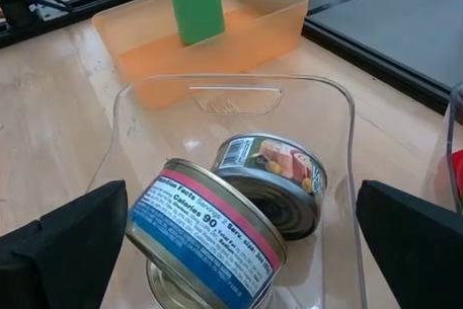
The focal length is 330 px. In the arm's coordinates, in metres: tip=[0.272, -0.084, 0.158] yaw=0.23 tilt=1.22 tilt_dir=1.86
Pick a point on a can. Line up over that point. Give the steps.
Can: at (200, 230)
Where the gripper would land: (253, 270)
Gap right in the image ≈ -0.021 m
Gap up in the image ≈ 0.011 m
Image right, in the arm's axes = (cos(yaw), sin(yaw)) = (cos(0.23), sin(0.23)) = (0.974, 0.228)
Image up, in the arm's axes = (-sin(yaw), cos(yaw)) = (-0.228, 0.974)
Move = gap right × image right + gap up × image up = -0.021 × (0.974, 0.228) + 0.011 × (-0.228, 0.974) = (-0.023, 0.006) m
New position = tip + move = (0.272, -0.084) + (-0.023, 0.006) = (0.249, -0.078) m
Length of the move = √((-0.023)² + 0.006²) = 0.024 m
Already lined up (within 0.02 m)? 0.024 ≥ 0.02, so no
